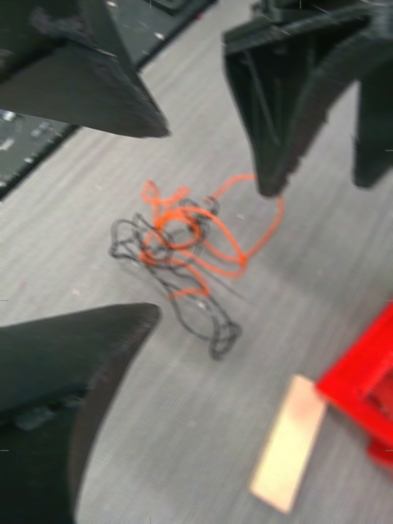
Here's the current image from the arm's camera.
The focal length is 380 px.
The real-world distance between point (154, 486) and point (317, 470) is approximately 0.105 m.
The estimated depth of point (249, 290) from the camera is 0.294 m.
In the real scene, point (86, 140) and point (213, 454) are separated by 0.275 m, point to point.
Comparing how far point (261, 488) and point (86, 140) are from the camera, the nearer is point (261, 488).
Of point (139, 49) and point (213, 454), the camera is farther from point (139, 49).
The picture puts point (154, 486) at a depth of 0.252 m.
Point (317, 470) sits 0.254 m from the camera.
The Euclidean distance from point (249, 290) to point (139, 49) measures 0.278 m.
